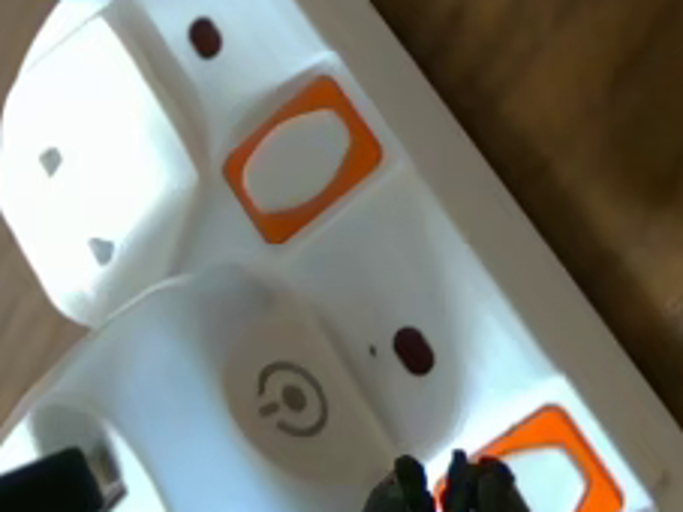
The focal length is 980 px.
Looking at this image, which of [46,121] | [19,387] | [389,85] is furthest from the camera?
[19,387]

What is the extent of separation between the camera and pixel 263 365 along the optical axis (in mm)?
114

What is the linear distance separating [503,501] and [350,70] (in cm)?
7.3

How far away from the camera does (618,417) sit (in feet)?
0.41

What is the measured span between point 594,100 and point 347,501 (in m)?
0.06

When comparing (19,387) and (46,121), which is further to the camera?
(19,387)

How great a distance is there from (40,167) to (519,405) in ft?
0.30

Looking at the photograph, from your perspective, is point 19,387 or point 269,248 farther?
point 19,387

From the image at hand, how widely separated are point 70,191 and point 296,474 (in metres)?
0.08

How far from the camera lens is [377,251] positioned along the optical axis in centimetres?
13.2

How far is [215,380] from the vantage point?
0.11 m

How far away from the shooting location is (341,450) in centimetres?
11.4

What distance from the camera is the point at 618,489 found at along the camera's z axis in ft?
0.40

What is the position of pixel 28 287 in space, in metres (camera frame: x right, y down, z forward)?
(-0.072, 0.007, 0.234)

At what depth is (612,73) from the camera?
131 millimetres

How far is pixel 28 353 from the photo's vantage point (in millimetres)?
239

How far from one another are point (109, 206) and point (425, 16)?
0.06 meters

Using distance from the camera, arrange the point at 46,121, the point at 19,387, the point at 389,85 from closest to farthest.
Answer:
1. the point at 389,85
2. the point at 46,121
3. the point at 19,387

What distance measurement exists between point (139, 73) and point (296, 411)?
60mm

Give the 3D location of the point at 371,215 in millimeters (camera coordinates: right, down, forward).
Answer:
(4, -6, 133)

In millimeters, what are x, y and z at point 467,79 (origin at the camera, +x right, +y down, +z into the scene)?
(19, -27, 145)

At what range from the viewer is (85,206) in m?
0.16
